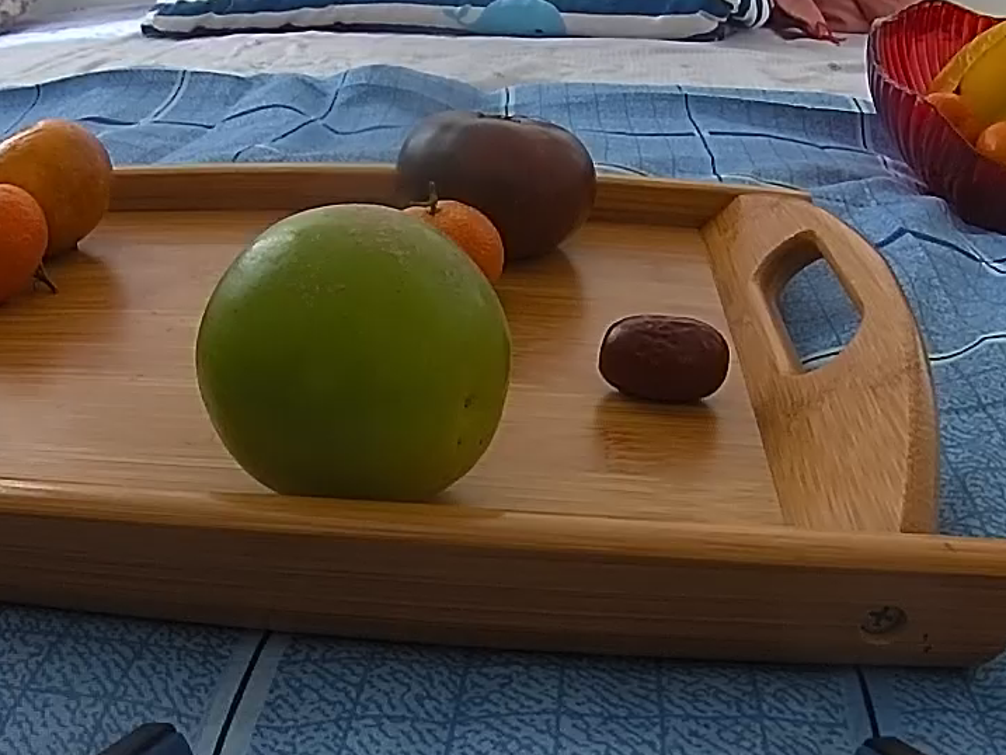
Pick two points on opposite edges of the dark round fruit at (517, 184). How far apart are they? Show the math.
Physical span ≈ 6.3 cm
Endpoints: (418, 124), (582, 223)
Span in the image = sqrt((582 - 418)^2 + (223 - 124)^2) = 192 px
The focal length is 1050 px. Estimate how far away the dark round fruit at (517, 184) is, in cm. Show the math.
Depth = focal length * physical span / span in the image = 1050 * 6.3 / 192 = 34.5 cm
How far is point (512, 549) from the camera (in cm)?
17.0
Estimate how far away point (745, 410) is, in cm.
25.4
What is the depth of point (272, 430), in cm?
18.6
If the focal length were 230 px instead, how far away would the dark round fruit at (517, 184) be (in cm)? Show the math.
Depth = focal length * physical span / span in the image = 230 * 6.3 / 192 = 7.5 cm
